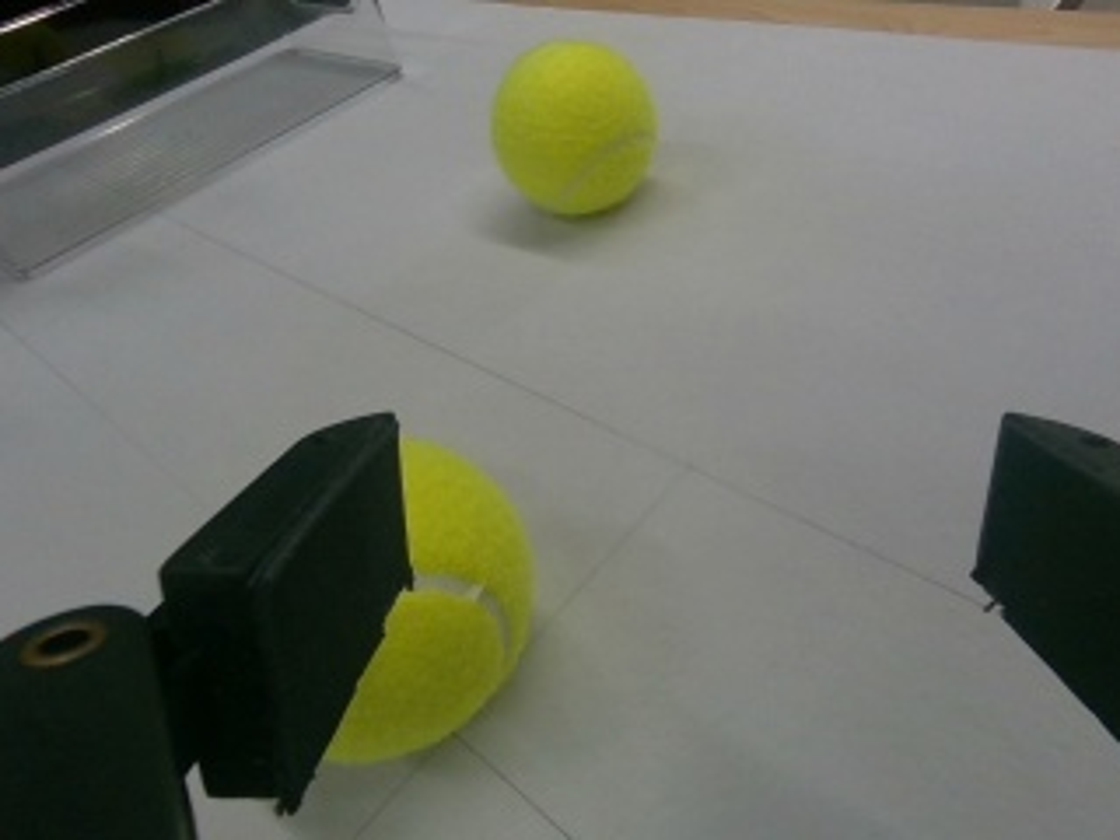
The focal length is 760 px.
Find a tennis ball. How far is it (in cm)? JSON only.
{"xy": [575, 106], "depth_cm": 27.9}
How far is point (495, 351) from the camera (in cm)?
27.0
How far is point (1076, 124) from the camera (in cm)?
30.6
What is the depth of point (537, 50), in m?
0.291
